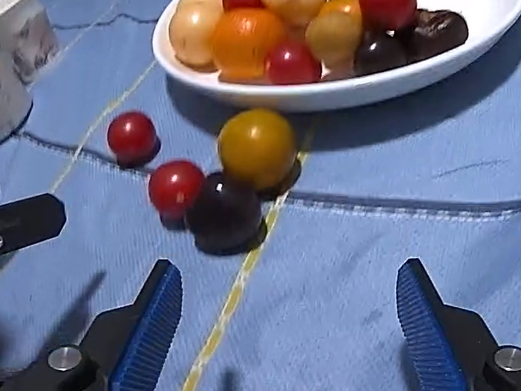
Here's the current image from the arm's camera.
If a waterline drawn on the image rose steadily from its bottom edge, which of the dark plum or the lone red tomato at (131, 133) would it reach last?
the lone red tomato
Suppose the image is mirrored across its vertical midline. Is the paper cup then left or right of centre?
right
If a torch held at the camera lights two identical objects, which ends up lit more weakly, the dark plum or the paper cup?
the paper cup
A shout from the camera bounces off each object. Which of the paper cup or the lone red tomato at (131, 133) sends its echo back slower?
the paper cup
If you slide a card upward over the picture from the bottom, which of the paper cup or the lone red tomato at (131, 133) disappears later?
the paper cup
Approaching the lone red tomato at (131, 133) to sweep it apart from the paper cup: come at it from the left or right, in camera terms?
left
